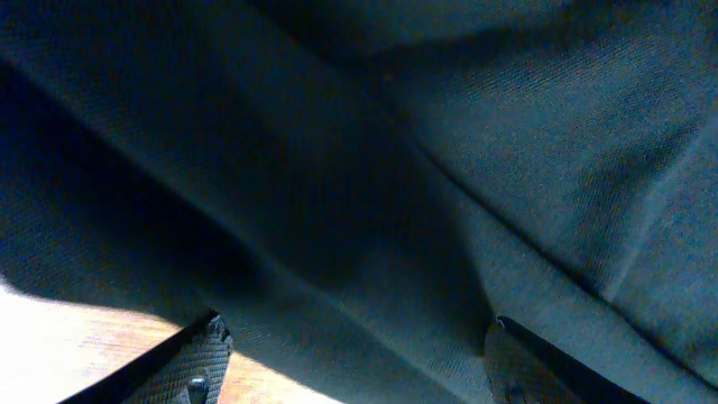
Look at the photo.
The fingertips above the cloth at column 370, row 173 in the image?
No.
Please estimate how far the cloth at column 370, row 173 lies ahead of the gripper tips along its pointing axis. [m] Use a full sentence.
The approach depth from the fingertips to the cloth at column 370, row 173 is about 0.023 meters.
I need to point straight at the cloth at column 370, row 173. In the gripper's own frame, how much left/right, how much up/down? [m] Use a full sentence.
It's 0.004 meters to the right and 0.036 meters up in the gripper's frame.
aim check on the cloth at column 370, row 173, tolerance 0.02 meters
no
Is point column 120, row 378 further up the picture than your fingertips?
No.
